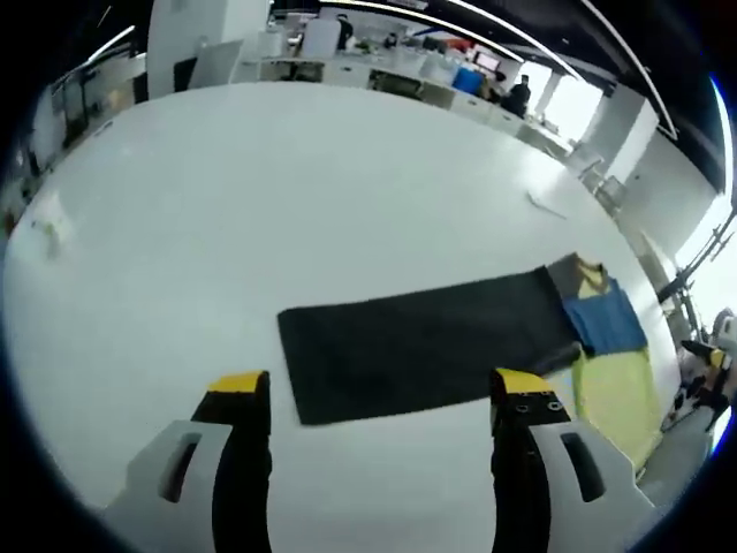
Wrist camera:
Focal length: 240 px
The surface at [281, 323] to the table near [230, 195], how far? 0.180m
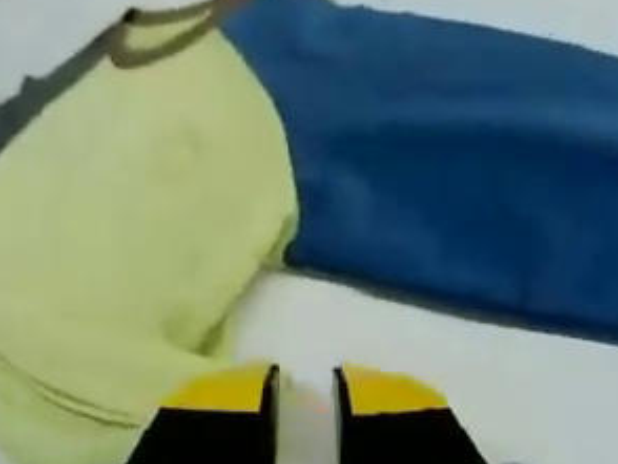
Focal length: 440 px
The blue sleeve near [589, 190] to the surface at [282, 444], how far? 0.130m
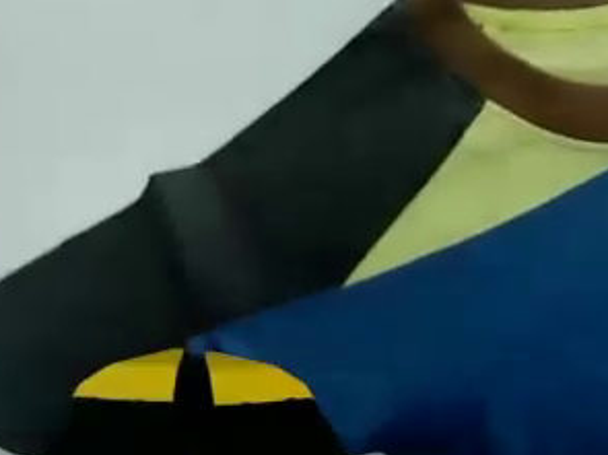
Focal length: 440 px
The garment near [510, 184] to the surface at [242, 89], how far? 0.115m
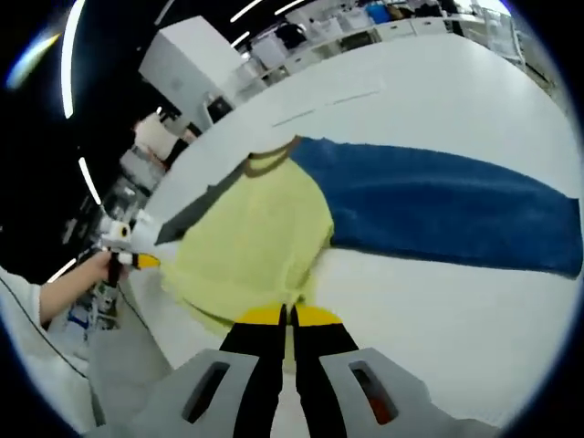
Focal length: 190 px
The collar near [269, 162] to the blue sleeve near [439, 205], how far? 0.282m
